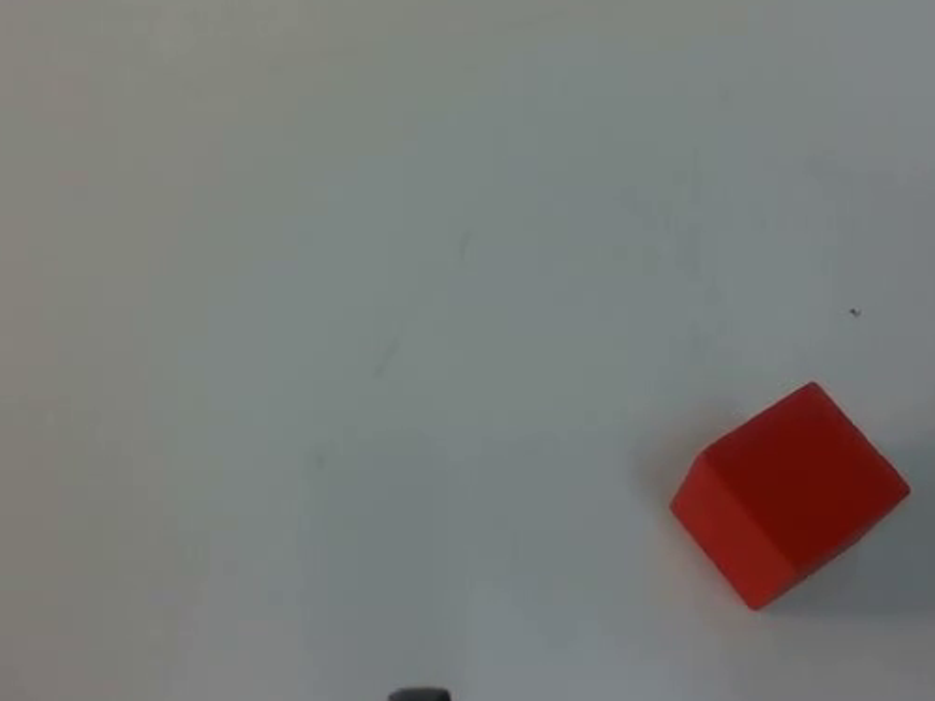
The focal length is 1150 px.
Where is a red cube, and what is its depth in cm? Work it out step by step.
Location: (789, 493)
Edge pixels: (707, 555), (859, 430)
Apparent size = √((859 - 707)² + (555 - 430)²) = 197 px
Actual size ≈ 6.6 cm
Depth = focal length × actual size / apparent size = 1150 × 6.6 / 197 = 38.5 cm
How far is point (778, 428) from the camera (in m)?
0.373
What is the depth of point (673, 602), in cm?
39.8
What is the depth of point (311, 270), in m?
0.449
